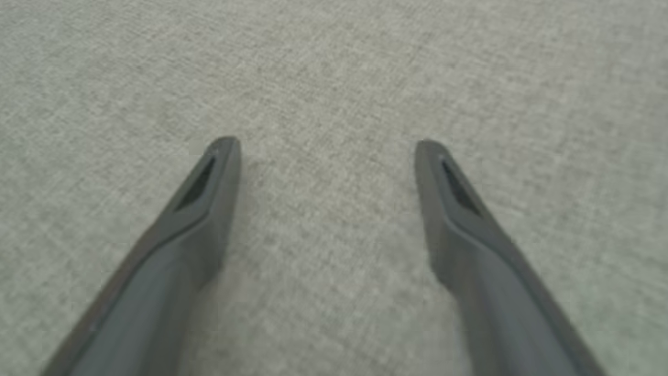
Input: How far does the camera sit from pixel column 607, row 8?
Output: roughly 12.6 cm
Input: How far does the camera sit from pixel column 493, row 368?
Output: roughly 6.9 cm
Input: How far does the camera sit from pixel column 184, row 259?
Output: roughly 7.9 cm
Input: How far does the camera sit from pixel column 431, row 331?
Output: roughly 7.9 cm
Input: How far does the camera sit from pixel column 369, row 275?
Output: roughly 8.6 cm
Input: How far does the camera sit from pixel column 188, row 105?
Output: roughly 12.1 cm
